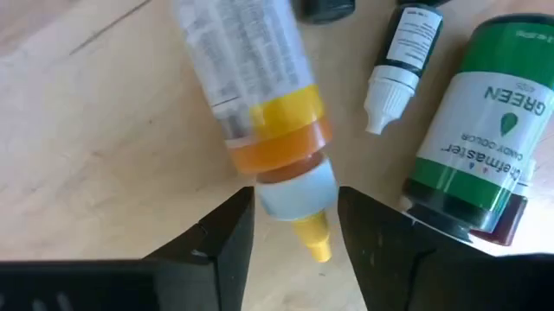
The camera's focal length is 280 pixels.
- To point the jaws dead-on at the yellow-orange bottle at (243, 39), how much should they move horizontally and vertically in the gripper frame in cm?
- left 2.0 cm / up 5.8 cm
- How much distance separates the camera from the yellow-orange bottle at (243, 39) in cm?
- 8.0 cm
